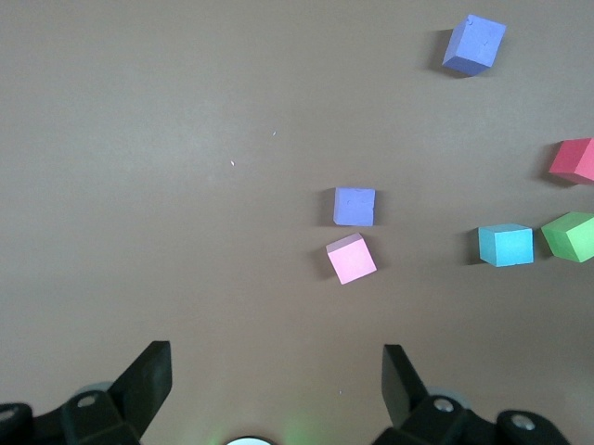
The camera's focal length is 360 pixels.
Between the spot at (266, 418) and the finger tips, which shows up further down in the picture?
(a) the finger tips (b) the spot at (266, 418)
b

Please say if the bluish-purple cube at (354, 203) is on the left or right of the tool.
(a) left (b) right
b

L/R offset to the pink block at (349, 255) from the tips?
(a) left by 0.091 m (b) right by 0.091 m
b

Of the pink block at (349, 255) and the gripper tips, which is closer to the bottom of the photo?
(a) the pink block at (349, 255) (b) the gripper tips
b

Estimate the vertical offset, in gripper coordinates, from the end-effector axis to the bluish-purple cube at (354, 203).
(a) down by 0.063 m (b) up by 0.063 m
b

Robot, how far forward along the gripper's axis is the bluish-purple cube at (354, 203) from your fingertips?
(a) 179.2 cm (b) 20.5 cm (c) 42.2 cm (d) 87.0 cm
c

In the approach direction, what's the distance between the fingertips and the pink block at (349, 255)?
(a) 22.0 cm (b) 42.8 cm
b

